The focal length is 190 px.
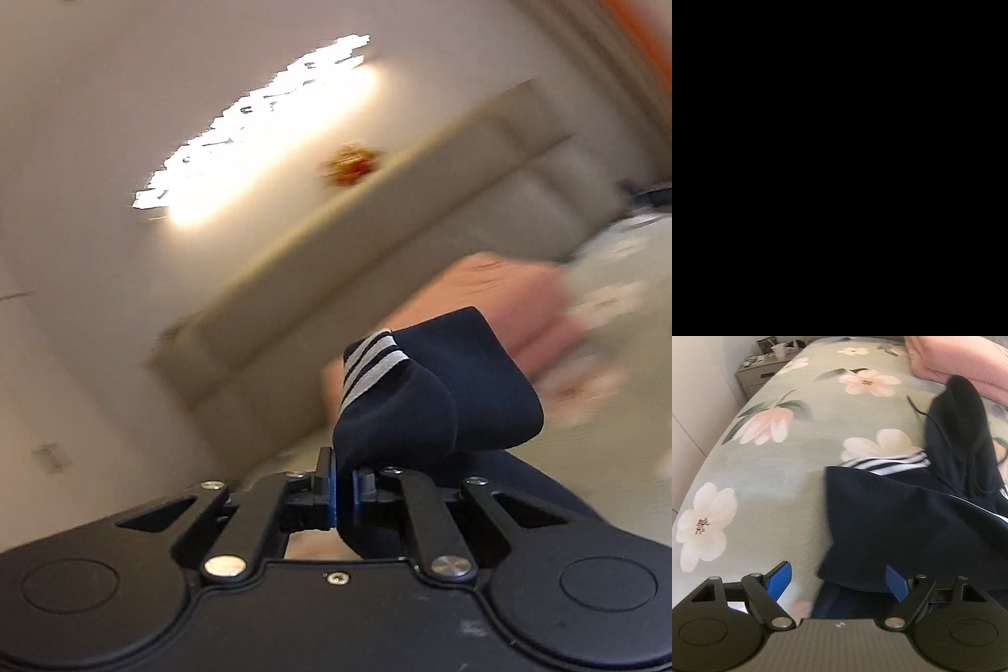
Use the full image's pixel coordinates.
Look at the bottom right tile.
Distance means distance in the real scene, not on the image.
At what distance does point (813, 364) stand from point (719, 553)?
756 mm

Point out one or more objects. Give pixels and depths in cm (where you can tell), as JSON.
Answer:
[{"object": "pink quilt", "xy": [978, 370]}, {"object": "navy hoodie", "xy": [918, 522], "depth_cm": 28.5}, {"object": "floral bed", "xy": [778, 470], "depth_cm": 38.2}, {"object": "nightstand", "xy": [758, 375], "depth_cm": 103.9}]

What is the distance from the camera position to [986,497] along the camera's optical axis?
1.004ft

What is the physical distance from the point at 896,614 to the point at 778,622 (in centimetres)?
4.3

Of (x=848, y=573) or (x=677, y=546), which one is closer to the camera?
(x=848, y=573)

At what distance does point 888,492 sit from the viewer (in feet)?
1.013

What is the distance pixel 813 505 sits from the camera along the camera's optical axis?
0.338 meters

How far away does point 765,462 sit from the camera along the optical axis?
1.303 feet

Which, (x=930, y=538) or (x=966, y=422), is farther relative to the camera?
(x=966, y=422)

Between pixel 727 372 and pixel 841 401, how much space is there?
1.149 m

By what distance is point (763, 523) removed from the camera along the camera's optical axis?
0.328 m

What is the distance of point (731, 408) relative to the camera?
1.158 m

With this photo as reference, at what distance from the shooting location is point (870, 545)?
0.273 metres

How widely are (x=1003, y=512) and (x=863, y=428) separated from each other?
357 millimetres

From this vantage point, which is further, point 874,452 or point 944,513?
point 874,452

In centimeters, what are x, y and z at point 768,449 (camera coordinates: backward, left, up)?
(-41.5, 16.3, 12.8)

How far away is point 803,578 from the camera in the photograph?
0.916ft

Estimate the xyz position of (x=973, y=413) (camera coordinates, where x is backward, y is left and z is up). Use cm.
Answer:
(-35.1, -32.3, 22.9)
